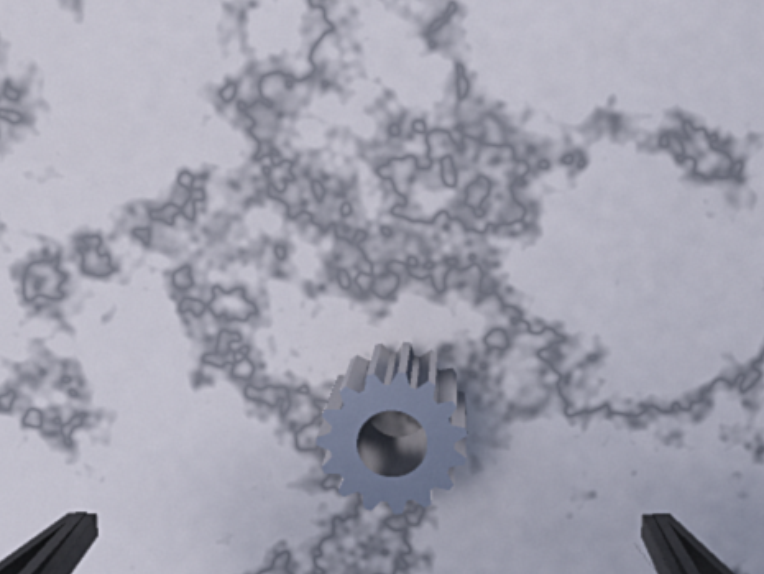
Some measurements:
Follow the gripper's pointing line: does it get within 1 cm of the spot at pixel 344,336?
No.
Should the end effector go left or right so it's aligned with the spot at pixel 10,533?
left
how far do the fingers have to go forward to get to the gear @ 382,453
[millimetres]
I'd say 31 mm.
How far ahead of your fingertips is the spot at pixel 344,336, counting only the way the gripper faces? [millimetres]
42 mm more.
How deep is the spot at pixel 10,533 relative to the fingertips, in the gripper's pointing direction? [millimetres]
About 43 mm.
